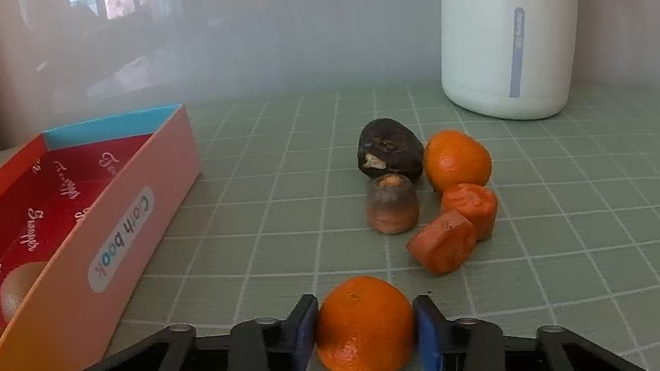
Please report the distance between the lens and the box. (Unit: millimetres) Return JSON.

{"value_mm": 148}

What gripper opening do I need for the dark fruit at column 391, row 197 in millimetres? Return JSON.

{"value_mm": 29}

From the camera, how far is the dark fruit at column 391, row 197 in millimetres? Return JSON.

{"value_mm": 214}

